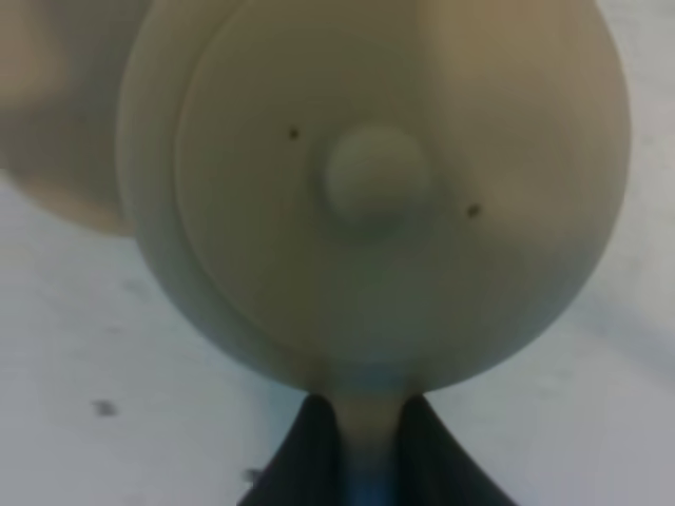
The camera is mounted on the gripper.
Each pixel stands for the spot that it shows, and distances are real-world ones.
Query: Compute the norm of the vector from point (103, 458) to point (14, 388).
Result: 4.8 cm
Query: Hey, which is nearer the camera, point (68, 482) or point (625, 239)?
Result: point (625, 239)
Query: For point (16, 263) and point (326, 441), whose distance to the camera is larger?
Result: point (16, 263)
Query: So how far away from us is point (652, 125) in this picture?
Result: 17.3 cm
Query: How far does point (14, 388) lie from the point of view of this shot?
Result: 27.4 cm
